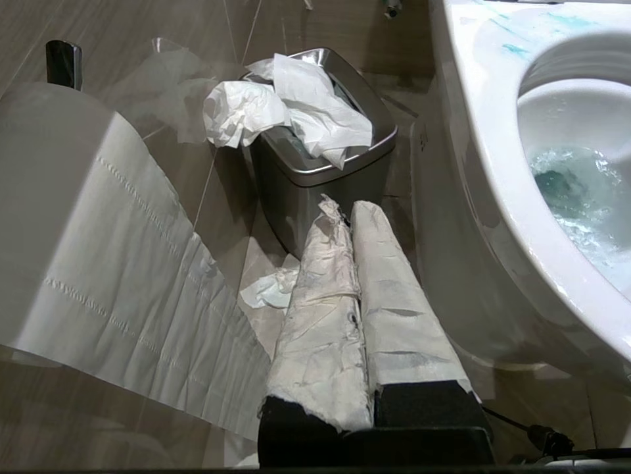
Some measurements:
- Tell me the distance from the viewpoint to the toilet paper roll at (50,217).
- Its depth is about 15.3 cm.
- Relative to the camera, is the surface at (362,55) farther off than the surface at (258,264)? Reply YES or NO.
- YES
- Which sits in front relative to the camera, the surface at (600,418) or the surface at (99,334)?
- Looks like the surface at (99,334).
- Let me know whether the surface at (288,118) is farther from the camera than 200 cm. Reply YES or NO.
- NO
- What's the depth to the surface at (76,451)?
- It's about 31.0 cm away.
